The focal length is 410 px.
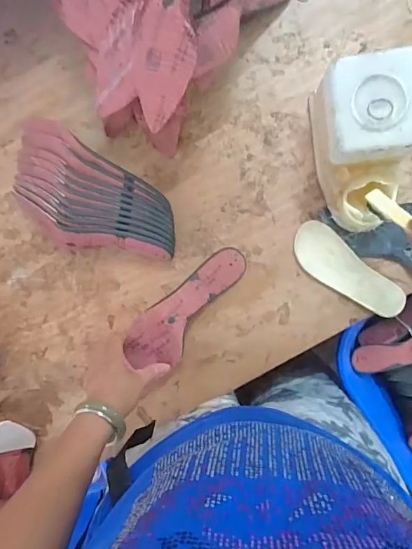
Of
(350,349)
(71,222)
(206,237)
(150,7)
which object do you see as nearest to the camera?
(150,7)

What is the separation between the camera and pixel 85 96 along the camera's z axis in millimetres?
636

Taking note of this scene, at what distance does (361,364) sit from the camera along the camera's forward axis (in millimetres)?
746

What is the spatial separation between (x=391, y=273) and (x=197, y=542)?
49.8 centimetres

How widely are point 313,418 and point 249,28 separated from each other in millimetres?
557

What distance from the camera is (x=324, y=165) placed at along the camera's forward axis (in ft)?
1.884

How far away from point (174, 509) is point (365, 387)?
0.611 m

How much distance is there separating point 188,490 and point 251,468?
0.053m

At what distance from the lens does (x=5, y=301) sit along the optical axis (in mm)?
654

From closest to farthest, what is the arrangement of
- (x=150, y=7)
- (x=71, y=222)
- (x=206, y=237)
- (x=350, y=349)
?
(x=150, y=7) → (x=71, y=222) → (x=206, y=237) → (x=350, y=349)

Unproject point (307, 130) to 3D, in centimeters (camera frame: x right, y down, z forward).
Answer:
(14.7, -21.0, 59.8)

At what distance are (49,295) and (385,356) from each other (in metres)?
0.597

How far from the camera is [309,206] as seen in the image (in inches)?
23.95

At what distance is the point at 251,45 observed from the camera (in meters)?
0.605

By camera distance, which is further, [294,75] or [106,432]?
[294,75]

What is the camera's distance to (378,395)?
31.42 inches

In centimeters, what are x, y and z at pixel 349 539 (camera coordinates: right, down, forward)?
(7.8, 14.4, 21.9)

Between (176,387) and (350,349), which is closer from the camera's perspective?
(176,387)

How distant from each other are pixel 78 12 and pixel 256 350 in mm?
520

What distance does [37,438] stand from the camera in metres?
0.649

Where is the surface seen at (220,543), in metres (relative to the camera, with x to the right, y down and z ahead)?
(0.008, 0.146, 0.218)

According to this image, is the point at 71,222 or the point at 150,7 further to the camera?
the point at 71,222

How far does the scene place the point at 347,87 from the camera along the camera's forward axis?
1.574ft
